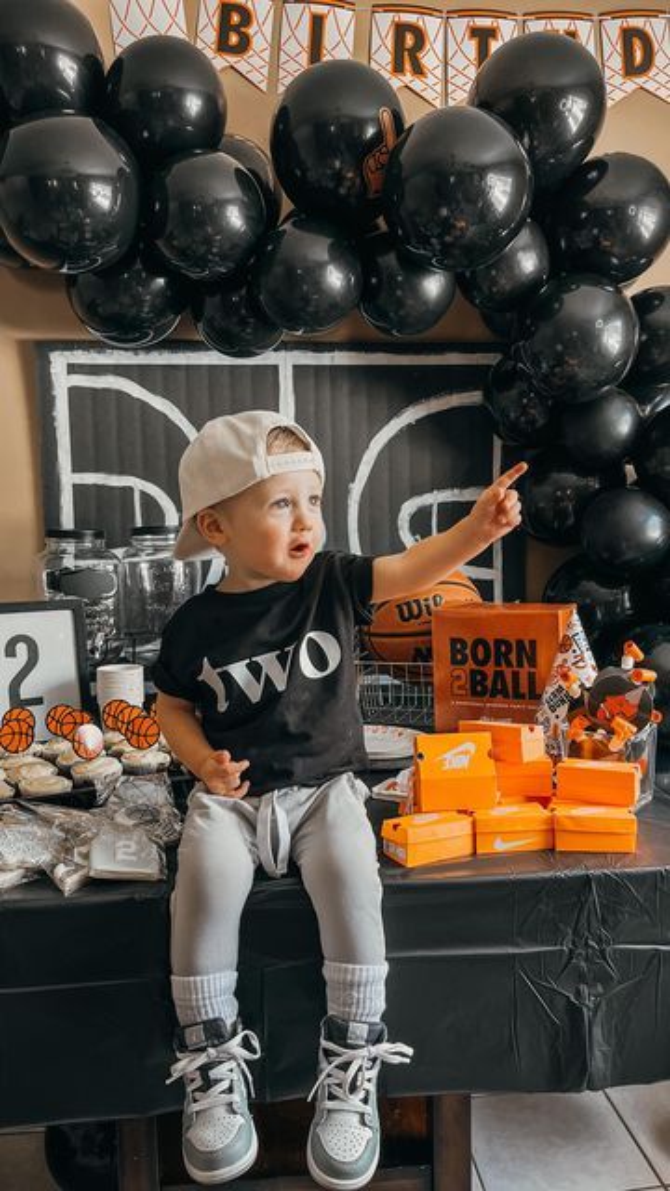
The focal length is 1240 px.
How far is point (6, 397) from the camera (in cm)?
199.1
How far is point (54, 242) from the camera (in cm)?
153.8
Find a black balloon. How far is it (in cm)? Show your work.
Pixel: (335, 140)
Endpoints: (328, 216), (343, 60)
Apparent span = √((343 - 328)² + (216 - 60)²) = 157 px
Physical span ≈ 20.7 cm
Distance from the camera = focal length · physical span / apparent span = 1240 · 20.7 / 157 = 163.5 cm
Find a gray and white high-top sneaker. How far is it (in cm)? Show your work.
Pixel: (216, 1098)
Endpoints: (213, 1018), (220, 1182)
Apparent span = √((220 - 213)² + (1182 - 1018)²) = 164 px
Physical span ≈ 16.5 cm
Distance from the camera = focal length · physical span / apparent span = 1240 · 16.5 / 164 = 124.8 cm
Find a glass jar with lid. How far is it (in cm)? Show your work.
Pixel: (153, 587)
Endpoints: (140, 659), (164, 525)
Apparent span = √((164 - 140)² + (659 - 525)²) = 136 px
Physical span ≈ 21.6 cm
Distance from the camera = focal length · physical span / apparent span = 1240 · 21.6 / 136 = 196.9 cm
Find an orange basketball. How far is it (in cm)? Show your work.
Pixel: (412, 620)
Endpoints: (367, 652), (469, 579)
Apparent span = √((469 - 367)² + (652 - 579)²) = 125 px
Physical span ≈ 18.4 cm
Distance from the camera = focal length · physical span / apparent span = 1240 · 18.4 / 125 = 182.5 cm
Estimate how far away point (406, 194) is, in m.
1.572
